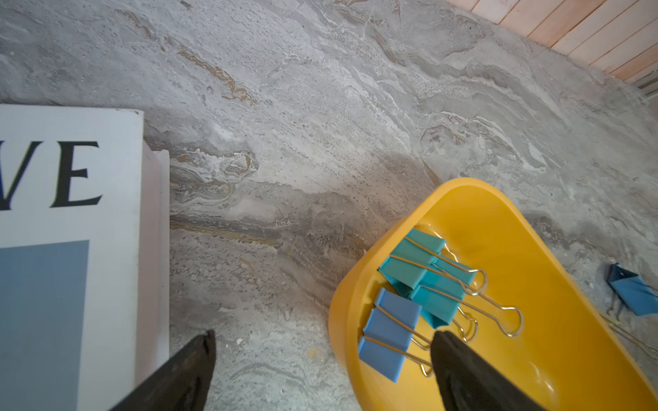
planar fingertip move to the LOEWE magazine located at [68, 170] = Left: 121 mm, up: 54 mm
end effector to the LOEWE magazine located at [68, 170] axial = 42 mm
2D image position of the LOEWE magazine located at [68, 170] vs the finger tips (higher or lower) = Higher
